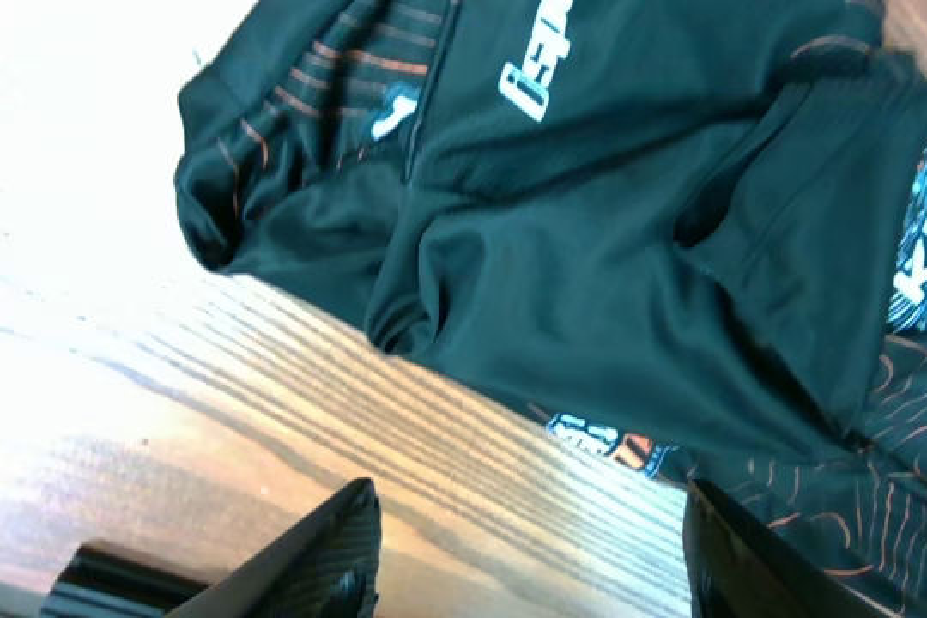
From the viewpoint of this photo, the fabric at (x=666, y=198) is 7.1 inches away.
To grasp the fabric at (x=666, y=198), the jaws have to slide right.
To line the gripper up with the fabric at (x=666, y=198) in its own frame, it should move 1.7 inches to the right and 1.0 inches up.
